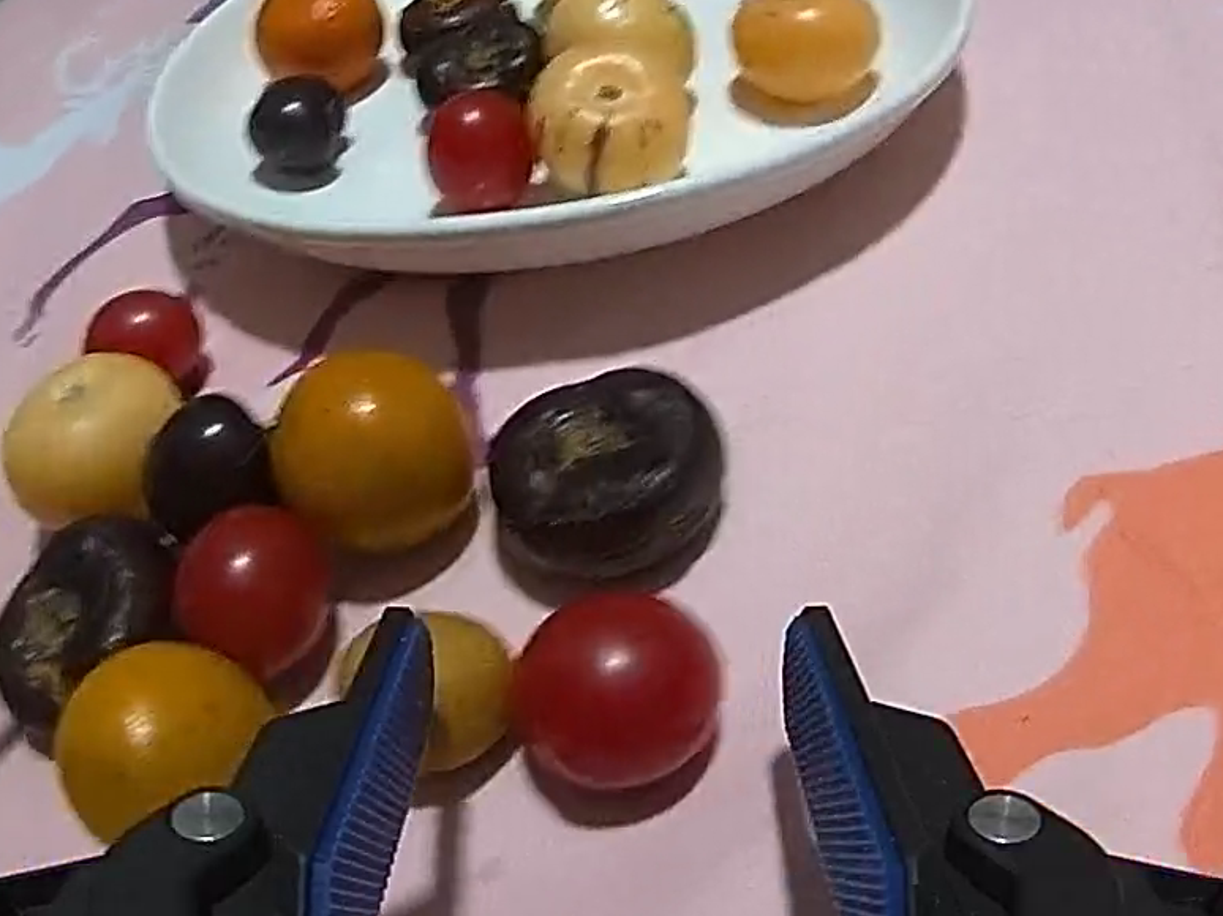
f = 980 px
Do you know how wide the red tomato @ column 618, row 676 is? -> 3.0 centimetres
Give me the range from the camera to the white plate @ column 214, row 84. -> 30.0 centimetres
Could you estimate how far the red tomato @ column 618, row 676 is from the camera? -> 13.3 centimetres
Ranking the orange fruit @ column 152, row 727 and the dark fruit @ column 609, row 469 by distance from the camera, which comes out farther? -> the dark fruit
